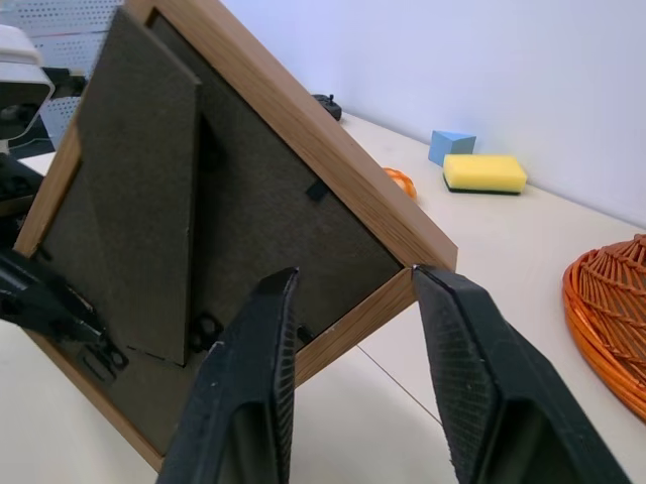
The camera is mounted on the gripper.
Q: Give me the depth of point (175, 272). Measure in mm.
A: The depth is 129mm.
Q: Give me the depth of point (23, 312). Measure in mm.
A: The depth is 155mm.
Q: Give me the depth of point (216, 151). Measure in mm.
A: The depth is 116mm.
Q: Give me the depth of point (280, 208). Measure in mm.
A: The depth is 117mm.
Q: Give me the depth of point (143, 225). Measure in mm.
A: The depth is 125mm.
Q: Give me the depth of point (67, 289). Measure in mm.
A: The depth is 161mm.
